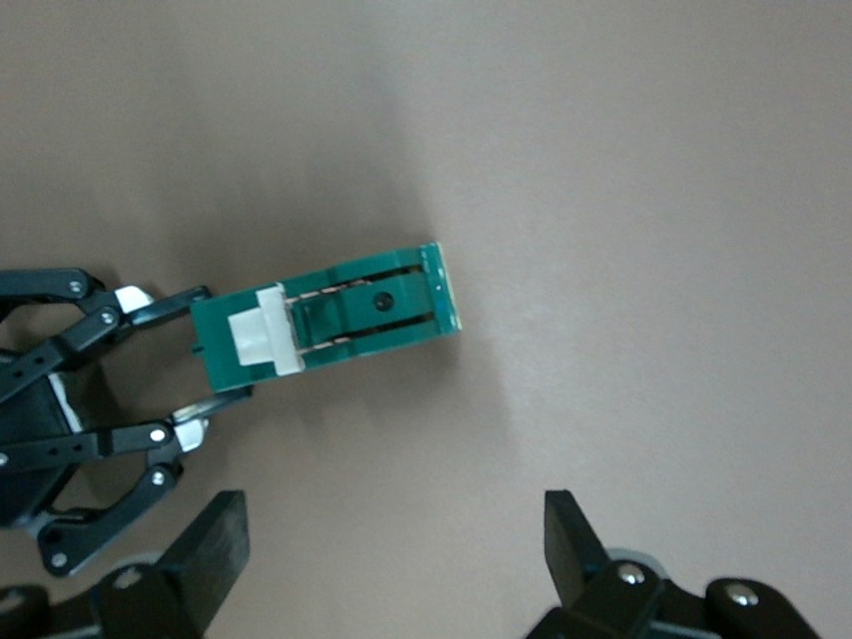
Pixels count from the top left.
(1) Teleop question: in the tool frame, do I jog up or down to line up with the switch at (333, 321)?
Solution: Up.
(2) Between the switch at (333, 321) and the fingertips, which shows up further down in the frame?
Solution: The fingertips.
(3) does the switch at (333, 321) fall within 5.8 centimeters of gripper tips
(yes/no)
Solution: No.
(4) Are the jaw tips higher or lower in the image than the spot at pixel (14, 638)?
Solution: Higher.
